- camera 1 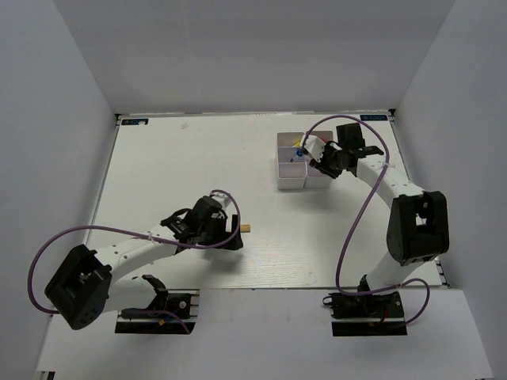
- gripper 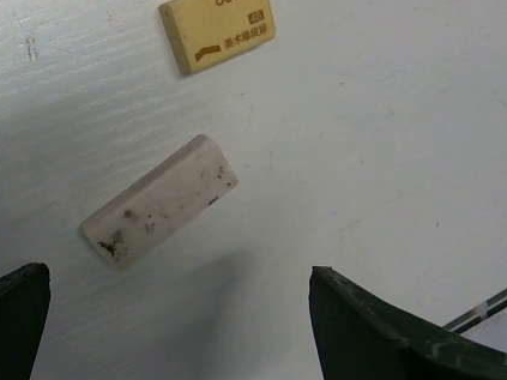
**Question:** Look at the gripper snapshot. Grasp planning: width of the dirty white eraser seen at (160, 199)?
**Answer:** I'd say 0.9 inches.

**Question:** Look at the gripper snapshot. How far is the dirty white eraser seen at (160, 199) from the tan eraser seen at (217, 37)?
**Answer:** They're about 2.2 inches apart.

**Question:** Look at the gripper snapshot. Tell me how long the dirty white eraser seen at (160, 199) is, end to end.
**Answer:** Around 2.1 inches long.

